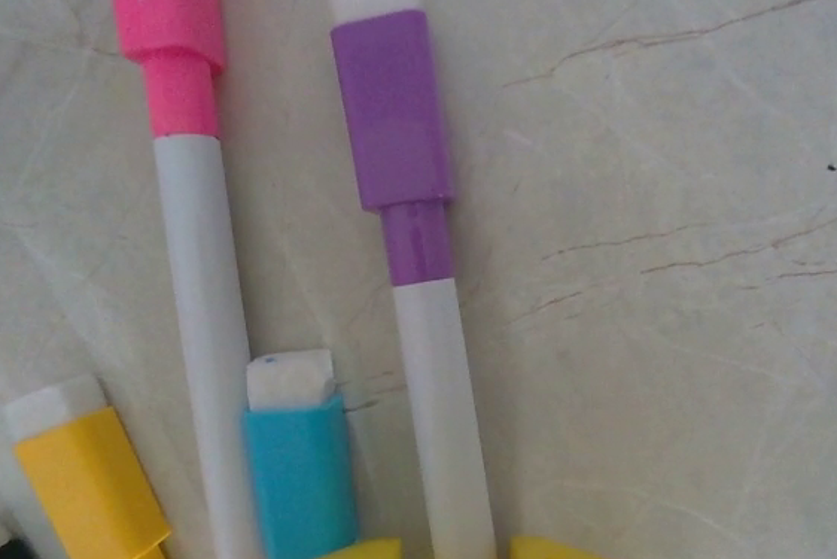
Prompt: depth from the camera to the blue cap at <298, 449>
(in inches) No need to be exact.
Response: 3

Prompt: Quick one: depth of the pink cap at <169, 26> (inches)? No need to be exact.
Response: 3

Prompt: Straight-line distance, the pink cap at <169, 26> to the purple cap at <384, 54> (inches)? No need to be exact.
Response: 1

